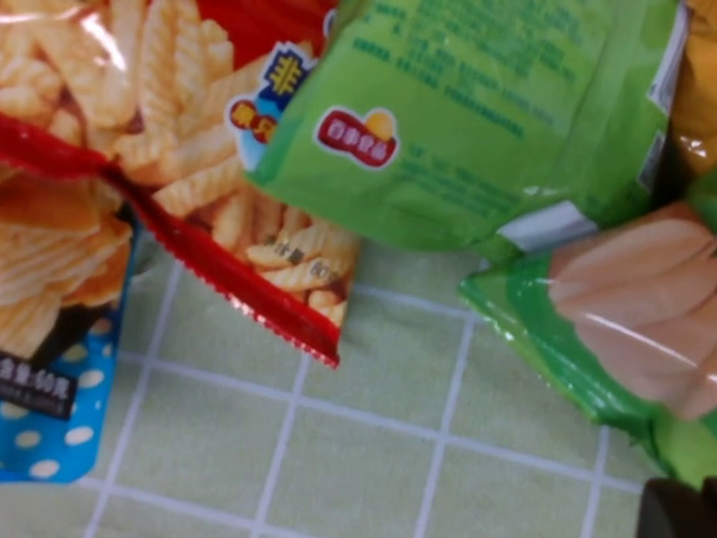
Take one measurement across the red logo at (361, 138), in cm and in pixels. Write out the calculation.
Physical size: about 1.7 cm
Endpoints: (316, 137), (396, 139)
Size in pixels = sqrt((396 - 316)^2 + (139 - 137)^2) = 80 px
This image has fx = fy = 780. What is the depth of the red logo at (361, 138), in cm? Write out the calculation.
Depth = focal length * physical size / size in pixels = 780 * 1.7 / 80 = 16.6 cm
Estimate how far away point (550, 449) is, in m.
0.240
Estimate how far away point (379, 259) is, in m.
0.254
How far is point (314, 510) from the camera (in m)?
0.237
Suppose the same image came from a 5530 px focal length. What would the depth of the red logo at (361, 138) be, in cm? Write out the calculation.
Depth = focal length * physical size / size in pixels = 5530 * 1.7 / 80 = 117.5 cm
